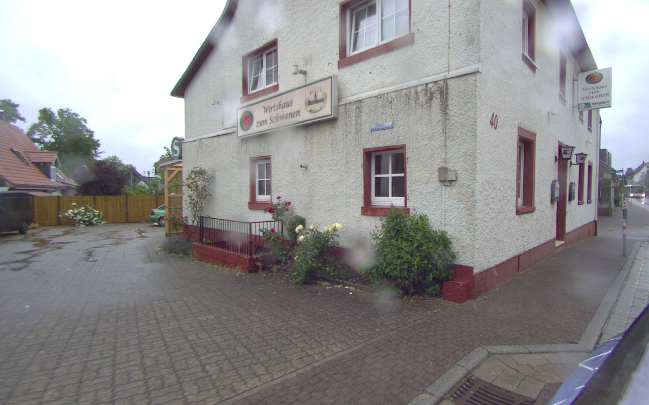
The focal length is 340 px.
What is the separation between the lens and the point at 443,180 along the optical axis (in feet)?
17.0

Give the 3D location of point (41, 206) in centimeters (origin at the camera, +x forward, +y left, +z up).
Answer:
(2104, 1746, -46)

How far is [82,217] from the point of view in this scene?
21228mm

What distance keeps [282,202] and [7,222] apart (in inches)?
600

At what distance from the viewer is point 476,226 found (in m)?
4.85

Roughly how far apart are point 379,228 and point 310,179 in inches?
78.2

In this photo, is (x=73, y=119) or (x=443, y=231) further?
(x=73, y=119)

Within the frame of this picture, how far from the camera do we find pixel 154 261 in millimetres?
9045

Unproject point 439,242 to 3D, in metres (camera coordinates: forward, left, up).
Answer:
(5.12, -1.83, -0.65)

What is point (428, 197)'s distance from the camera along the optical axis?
17.7 ft

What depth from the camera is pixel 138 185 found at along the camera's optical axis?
38176 mm

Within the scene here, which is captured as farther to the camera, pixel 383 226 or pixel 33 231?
pixel 33 231

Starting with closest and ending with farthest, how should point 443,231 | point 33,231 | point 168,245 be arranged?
1. point 443,231
2. point 168,245
3. point 33,231

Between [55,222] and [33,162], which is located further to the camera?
[33,162]

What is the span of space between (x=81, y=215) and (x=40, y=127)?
49.5 meters

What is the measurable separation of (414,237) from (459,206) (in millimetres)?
815

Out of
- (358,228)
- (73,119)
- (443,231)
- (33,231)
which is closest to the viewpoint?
(443,231)

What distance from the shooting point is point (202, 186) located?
404 inches

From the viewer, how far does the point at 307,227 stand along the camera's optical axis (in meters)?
7.33

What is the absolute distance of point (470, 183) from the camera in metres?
4.90

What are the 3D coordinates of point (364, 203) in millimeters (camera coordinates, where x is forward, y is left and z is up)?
(6268, -831, -89)

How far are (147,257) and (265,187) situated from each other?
14.3 feet

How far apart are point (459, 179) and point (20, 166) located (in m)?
31.0
